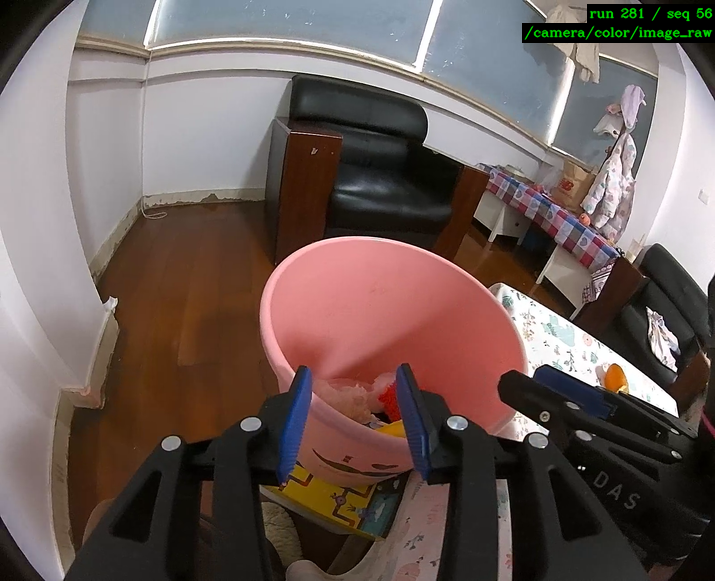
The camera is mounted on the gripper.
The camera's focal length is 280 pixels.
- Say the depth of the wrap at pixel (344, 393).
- 29.6 centimeters.
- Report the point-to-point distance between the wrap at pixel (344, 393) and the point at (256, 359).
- Estimated: 51.4 centimeters.
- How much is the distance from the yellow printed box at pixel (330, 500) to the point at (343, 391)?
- Looks like 14.6 centimeters.
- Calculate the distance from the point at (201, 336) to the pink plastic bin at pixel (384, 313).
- I get 65.0 centimeters.
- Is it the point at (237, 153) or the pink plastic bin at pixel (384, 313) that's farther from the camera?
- The point at (237, 153) is the farther one.
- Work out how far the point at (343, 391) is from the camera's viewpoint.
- Close to 30.1 centimeters.
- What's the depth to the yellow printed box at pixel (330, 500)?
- Roughly 27.6 centimeters from the viewpoint.
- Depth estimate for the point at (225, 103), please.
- Maybe 106.1 centimeters.
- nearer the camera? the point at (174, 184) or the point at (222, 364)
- The point at (222, 364) is closer.
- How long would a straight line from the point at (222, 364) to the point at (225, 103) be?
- Roughly 133.7 centimeters.
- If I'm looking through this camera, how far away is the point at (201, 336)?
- It's about 73.8 centimeters away.
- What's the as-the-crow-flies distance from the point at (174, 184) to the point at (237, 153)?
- 42.7 centimeters or so.
